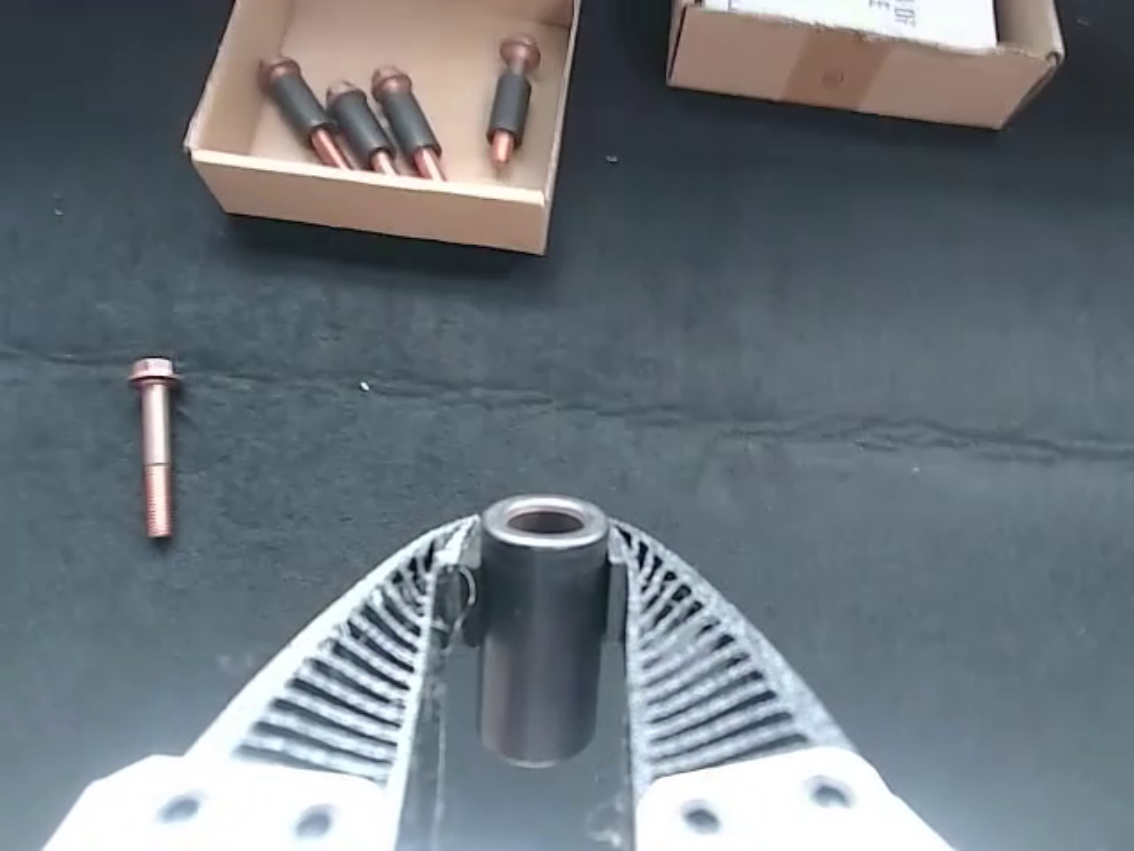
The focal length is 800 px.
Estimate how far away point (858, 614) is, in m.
0.333
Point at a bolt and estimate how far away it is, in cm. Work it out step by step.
Position in the image: (153, 445)
Opposite edges: (153, 357), (153, 538)
Apparent span = 538 - 357 = 181 px
Real span ≈ 7.7 cm
Distance from the camera = focal length · real span / apparent span = 800 · 7.7 / 181 = 34.0 cm
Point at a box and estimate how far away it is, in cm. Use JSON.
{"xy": [357, 194], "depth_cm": 35.7}
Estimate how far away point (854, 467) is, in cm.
35.9
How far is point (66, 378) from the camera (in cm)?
36.3
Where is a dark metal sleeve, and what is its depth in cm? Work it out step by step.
Position in the image: (544, 624)
Opposite edges: (519, 763), (551, 497)
Apparent span = √((551 - 519)² + (763 - 497)²) = 268 px
Real span ≈ 4.2 cm
Distance from the camera = focal length · real span / apparent span = 800 · 4.2 / 268 = 12.5 cm
